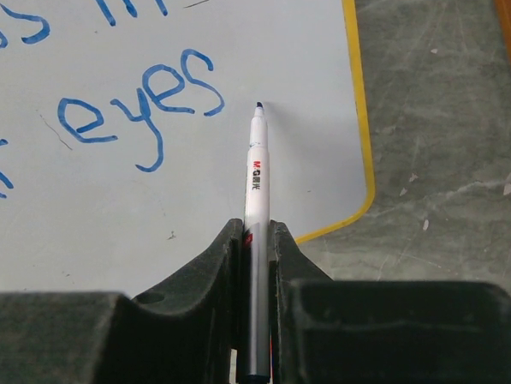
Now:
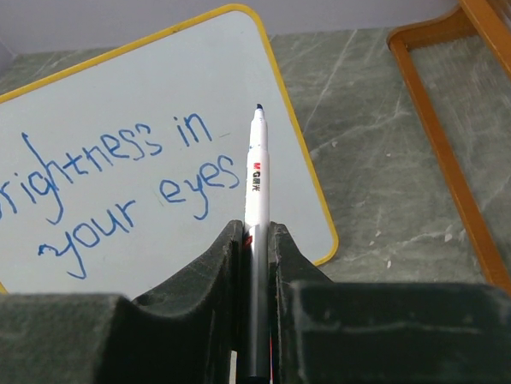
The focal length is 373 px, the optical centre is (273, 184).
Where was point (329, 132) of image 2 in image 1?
hidden
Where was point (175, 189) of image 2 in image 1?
[94, 117]
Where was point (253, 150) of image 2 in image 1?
moved
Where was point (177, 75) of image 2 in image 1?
out of view
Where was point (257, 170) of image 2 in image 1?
moved
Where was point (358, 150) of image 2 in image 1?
[389, 38]
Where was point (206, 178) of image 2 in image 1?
[158, 97]
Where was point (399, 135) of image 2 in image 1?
[451, 20]
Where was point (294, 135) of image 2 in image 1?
[342, 20]
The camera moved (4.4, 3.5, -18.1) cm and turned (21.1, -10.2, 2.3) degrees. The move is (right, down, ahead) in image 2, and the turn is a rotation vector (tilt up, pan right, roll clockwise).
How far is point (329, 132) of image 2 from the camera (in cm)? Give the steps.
Same point in image 1: hidden, so can't triangulate
Depth ≈ 54.3 cm
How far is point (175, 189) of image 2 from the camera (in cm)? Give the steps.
Same point in image 1: (94, 117)
Lens distortion: small
Corrected for the turn = (94, 117) rotated by (-21.1, 10.2, -2.3) degrees = (170, 262)
Shift in y = 262 - 189 = 73 px
Pixels from centre = 262 - 184 = 78 px
Depth = (focal length · move down - pixels from centre · move ahead) / shift = (373 · 3.5 - 78 · (-18.1)) / 73 = (1305.5 - (-1411.8)) / 73 = 2717.3 / 73 = 37.2 cm
